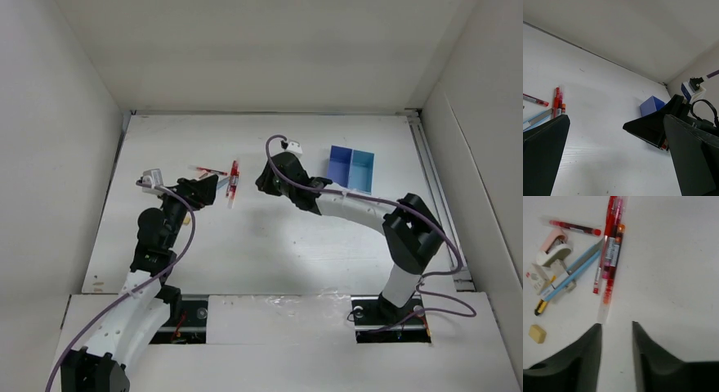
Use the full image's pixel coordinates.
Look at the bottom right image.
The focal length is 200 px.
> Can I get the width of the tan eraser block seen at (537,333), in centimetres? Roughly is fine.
It measures about 3 centimetres.
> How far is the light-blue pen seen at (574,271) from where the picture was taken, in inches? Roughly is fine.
12 inches, roughly.
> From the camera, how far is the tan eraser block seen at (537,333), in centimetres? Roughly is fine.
I'd say 36 centimetres.
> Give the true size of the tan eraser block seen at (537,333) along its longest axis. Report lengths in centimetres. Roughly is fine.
Maybe 4 centimetres.
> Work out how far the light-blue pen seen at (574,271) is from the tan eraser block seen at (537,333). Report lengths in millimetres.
Approximately 142 millimetres.
